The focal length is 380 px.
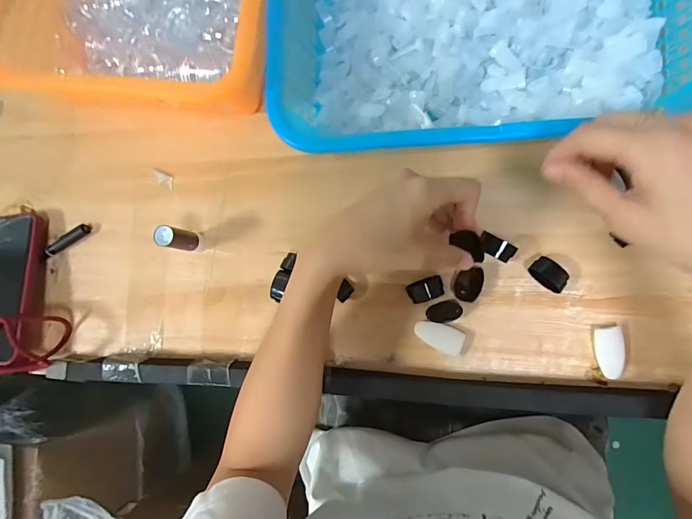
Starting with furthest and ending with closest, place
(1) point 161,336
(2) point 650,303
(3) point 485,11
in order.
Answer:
(1) point 161,336 → (3) point 485,11 → (2) point 650,303

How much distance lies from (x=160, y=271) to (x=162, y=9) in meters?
0.259

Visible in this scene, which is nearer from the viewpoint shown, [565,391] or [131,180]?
[565,391]

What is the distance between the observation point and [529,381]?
348mm

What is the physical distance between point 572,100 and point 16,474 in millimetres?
963

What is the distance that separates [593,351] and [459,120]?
24.7 centimetres

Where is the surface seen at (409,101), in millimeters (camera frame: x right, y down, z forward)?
(61, -152, 363)

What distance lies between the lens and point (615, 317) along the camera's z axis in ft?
1.115

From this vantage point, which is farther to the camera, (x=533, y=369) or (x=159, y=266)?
(x=159, y=266)

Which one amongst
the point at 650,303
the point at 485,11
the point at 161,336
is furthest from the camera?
the point at 161,336

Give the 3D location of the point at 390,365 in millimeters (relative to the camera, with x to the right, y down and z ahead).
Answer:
(43, 104, 368)

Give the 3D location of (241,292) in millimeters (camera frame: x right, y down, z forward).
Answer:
(-111, 35, 398)

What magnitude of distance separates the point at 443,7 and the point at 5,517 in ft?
3.191

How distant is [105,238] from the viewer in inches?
16.93

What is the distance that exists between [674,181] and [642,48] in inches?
8.47

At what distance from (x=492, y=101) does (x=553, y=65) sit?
66 mm

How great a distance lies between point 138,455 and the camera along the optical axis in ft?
2.849

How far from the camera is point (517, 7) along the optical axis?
0.359 meters

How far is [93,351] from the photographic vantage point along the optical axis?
42.1 centimetres

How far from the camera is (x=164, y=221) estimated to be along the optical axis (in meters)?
0.417

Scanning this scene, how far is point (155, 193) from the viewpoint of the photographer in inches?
16.65

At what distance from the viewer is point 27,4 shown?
0.386m

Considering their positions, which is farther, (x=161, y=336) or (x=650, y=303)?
(x=161, y=336)
